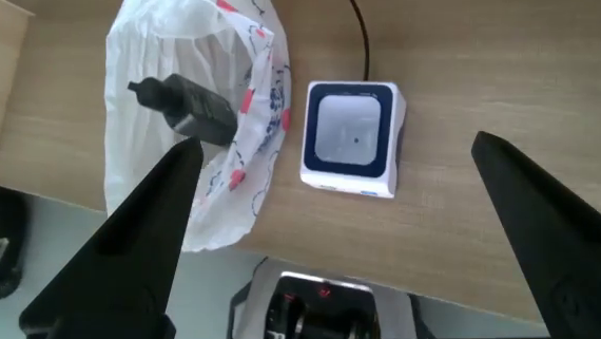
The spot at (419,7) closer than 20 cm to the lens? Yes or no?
no

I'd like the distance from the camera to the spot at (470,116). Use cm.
35.3 cm

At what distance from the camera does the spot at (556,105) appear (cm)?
32.5 cm

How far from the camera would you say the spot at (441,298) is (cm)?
34.4 cm

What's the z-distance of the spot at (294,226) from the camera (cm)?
41.0 cm

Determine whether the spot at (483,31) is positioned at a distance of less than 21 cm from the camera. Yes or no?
no

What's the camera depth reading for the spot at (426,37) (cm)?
38.0 cm

